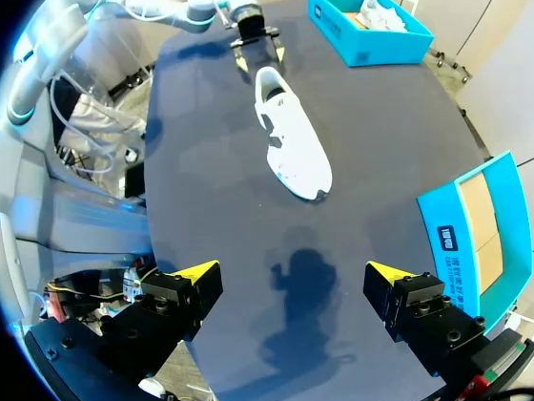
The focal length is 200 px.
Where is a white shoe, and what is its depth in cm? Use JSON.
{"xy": [297, 161], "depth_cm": 36.1}
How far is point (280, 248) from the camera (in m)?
0.394
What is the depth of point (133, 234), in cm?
62.4
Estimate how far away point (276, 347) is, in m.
0.345
